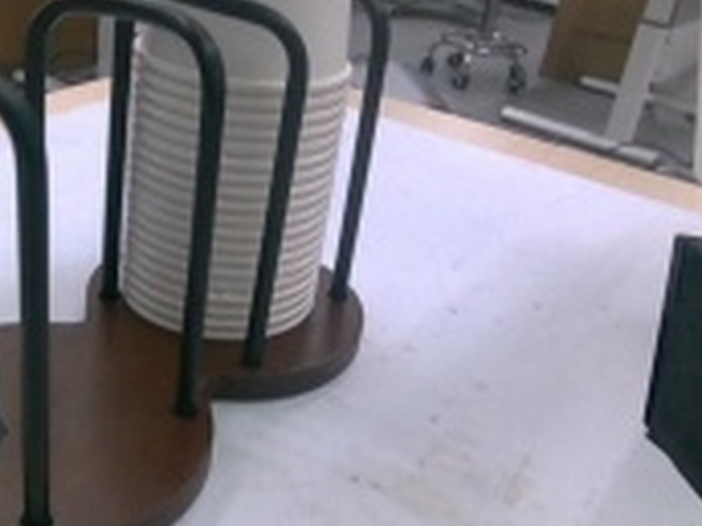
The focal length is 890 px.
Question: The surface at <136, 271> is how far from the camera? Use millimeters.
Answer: 316 millimeters.

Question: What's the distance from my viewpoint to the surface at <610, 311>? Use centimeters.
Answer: I'd estimate 41.6 centimeters.

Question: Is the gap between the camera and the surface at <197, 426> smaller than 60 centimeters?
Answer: yep

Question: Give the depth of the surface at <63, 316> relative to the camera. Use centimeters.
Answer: About 33.1 centimeters.

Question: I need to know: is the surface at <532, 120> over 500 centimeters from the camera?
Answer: nope

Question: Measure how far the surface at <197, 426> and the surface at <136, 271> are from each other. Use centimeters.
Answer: Around 7.2 centimeters.

